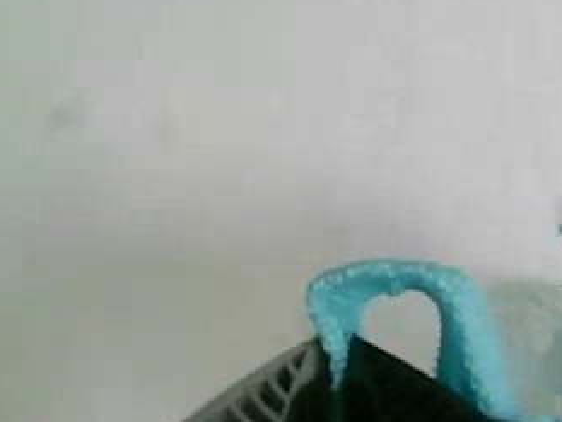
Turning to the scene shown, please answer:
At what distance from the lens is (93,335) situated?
0.341m

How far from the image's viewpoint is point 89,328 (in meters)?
0.342

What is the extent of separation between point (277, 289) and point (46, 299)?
104mm

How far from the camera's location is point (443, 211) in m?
0.298

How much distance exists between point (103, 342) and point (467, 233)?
0.524 ft

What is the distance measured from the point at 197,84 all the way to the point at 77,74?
5.8 cm

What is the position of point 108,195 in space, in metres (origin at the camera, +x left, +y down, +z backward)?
(0.074, -0.007, -0.349)

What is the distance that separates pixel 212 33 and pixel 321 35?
5.0cm

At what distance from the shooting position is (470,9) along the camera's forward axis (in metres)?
0.309

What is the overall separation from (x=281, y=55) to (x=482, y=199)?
10.8 centimetres

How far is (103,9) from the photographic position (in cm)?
36.3

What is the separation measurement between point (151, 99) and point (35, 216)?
0.239 feet

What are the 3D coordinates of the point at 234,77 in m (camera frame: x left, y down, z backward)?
(0.020, -0.058, -0.338)

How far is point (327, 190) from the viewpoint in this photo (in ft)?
1.036

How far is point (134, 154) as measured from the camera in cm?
34.8

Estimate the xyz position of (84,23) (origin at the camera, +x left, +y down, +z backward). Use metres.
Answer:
(0.089, -0.086, -0.365)

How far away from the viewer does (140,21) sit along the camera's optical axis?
0.357 meters

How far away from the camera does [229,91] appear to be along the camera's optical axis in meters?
0.338
